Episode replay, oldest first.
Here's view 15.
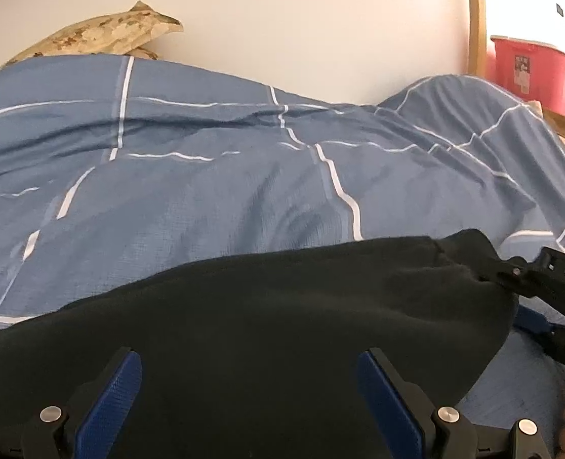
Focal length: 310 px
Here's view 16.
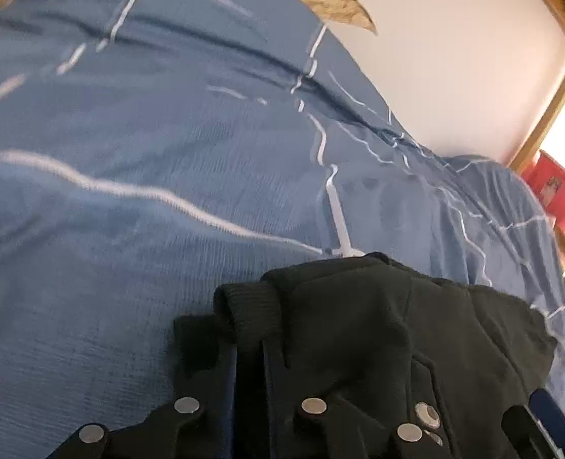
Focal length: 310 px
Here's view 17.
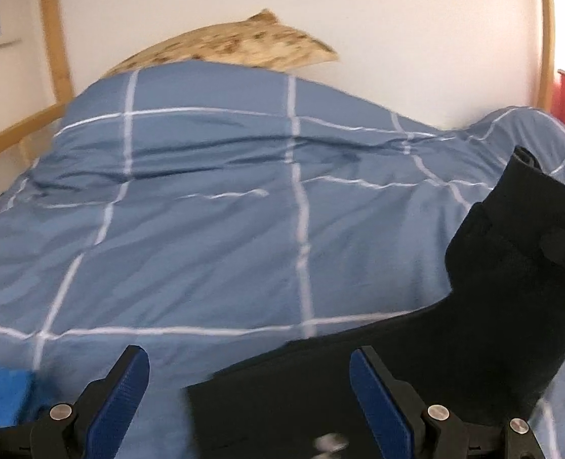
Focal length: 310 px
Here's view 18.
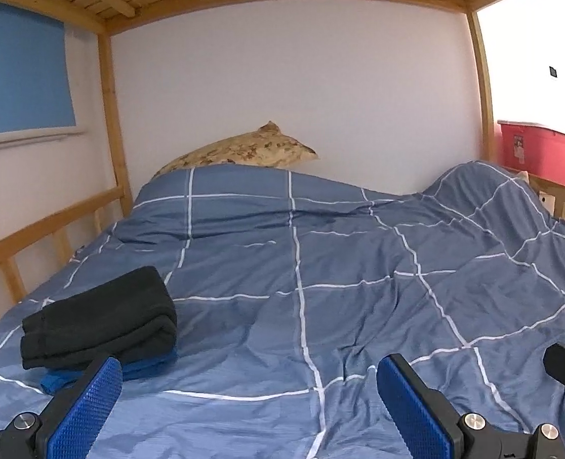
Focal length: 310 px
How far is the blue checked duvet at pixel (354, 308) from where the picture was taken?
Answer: 22.4 inches
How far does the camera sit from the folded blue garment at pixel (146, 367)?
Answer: 16.4 inches
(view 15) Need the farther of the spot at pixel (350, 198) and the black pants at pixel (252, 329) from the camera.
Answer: the spot at pixel (350, 198)
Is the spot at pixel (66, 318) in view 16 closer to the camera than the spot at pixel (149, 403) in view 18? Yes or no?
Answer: yes
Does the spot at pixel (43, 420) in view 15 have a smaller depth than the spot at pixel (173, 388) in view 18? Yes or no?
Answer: yes
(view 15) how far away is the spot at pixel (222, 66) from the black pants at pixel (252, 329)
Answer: 34.0 inches
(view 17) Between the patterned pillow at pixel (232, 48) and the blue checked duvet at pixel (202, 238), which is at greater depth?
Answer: the patterned pillow
